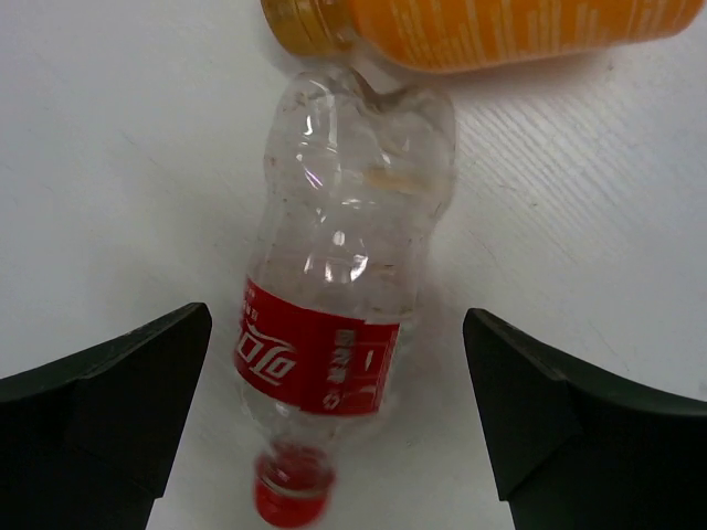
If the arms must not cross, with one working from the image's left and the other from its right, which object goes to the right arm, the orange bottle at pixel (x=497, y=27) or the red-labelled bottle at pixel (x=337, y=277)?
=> the orange bottle
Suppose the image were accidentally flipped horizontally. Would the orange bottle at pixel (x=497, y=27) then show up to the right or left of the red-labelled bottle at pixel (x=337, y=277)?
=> left
